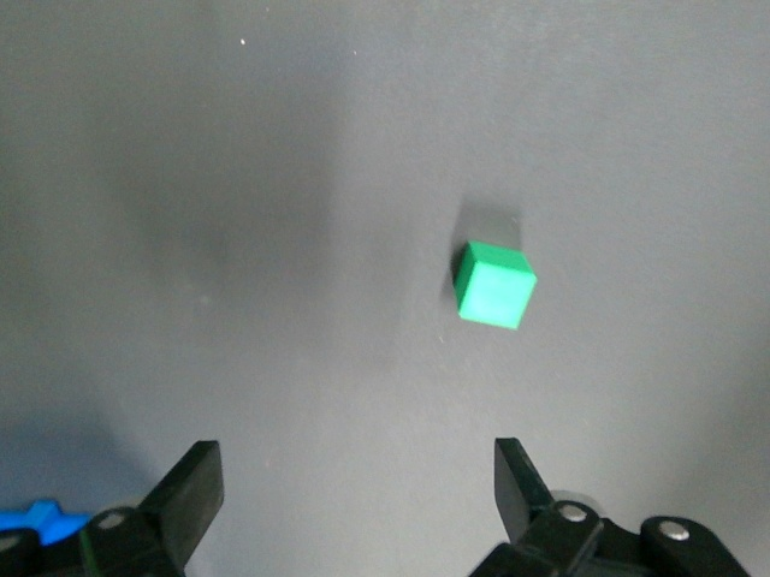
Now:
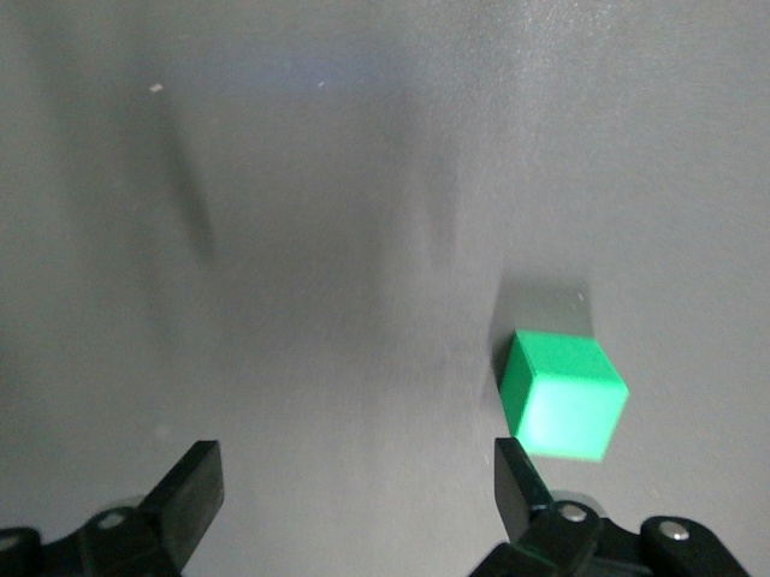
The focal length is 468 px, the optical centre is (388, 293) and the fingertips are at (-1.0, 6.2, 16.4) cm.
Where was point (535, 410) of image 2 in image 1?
[474, 290]
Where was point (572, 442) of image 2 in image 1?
[497, 315]
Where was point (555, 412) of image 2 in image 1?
[487, 290]
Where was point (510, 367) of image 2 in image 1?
[463, 266]
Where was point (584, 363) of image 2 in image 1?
[509, 260]
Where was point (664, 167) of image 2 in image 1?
[579, 128]
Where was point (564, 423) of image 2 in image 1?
[493, 299]
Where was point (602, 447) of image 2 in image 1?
[517, 319]
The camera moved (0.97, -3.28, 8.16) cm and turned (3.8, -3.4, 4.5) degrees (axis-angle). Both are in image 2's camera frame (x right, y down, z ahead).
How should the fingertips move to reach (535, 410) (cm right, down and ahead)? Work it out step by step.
In image 1: (474, 290)
Lens distortion: small
With the camera's turn undone = (474, 290) rotated by (-3.8, 3.4, -4.5) degrees = (504, 313)
Shift in y = 313 − 410 = -97 px
Pixels from centre = 313 − 293 = 20 px
Depth = (focal length × move down − pixels from centre × move ahead) ÷ shift = (468 × (-3.28) − 20 × 8.16) ÷ (-97) = (-1535.04 − 163.2) ÷ (-97) = -1698.24 ÷ (-97) = 17.5 cm
Right of the camera = (x − centre x) × depth ÷ focal length = (535 − 388) × 17.5 ÷ 468 = 5.5 cm
Down from the camera = (y − centre y) × depth ÷ focal length = (410 − 293) × 17.5 ÷ 468 = 4.4 cm
Offset = (right, down, depth) − fingertips = (5.5, 4.4, 17.5) − (-1.0, 6.2, 16.4) = (6.5, -1.8, 1.1) cm
Is that point where the fingertips would close? no
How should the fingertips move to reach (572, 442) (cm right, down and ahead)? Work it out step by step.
In image 1: (497, 315)
Lens distortion: small
With the camera's turn undone = (497, 315) rotated by (-3.8, 3.4, -4.5) degrees = (530, 337)
Shift in y = 337 − 442 = -105 px
Pixels from centre = 337 − 293 = 44 px
Depth = (focal length × move down − pixels from centre × move ahead) ÷ shift = (468 × (-3.28) − 44 × 8.16) ÷ (-105) = (-1535.04 − 359.04) ÷ (-105) = -1894.08 ÷ (-105) = 18.0 cm
Right of the camera = (x − centre x) × depth ÷ focal length = (572 − 388) × 18.0 ÷ 468 = 7.1 cm
Down from the camera = (y − centre y) × depth ÷ focal length = (442 − 293) × 18.0 ÷ 468 = 5.7 cm
Offset = (right, down, depth) − fingertips = (7.1, 5.7, 18.0) − (-1.0, 6.2, 16.4) = (8.1, -0.5, 1.6) cm
Is that point where the fingertips would close? no
